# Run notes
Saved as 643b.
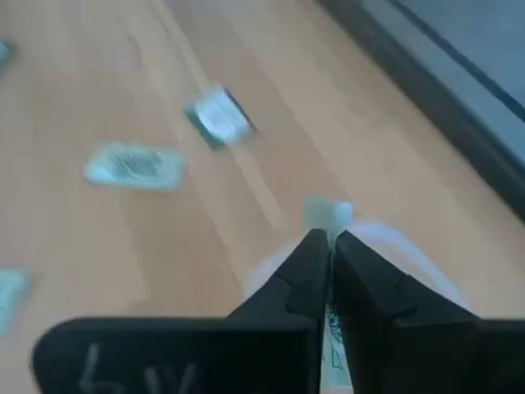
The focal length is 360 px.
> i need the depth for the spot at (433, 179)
24 centimetres
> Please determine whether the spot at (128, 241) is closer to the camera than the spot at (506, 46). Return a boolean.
True
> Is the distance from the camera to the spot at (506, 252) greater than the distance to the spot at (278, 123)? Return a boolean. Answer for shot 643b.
False
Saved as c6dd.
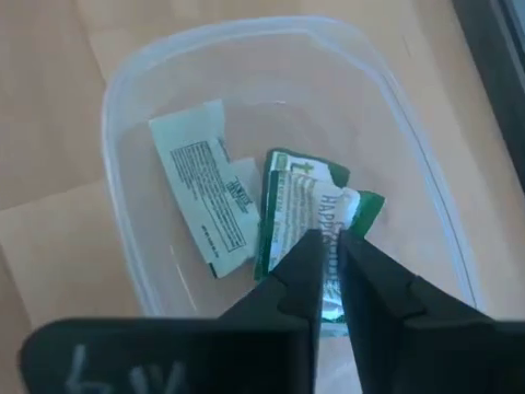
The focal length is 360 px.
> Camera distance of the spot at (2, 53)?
12 centimetres
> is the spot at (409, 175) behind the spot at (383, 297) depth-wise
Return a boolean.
True
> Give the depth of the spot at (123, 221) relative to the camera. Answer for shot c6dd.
13 centimetres
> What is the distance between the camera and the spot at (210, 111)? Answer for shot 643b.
28 centimetres
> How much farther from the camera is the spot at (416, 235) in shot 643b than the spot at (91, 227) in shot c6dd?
9 centimetres
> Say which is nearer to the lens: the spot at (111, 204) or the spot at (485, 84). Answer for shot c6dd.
The spot at (111, 204)
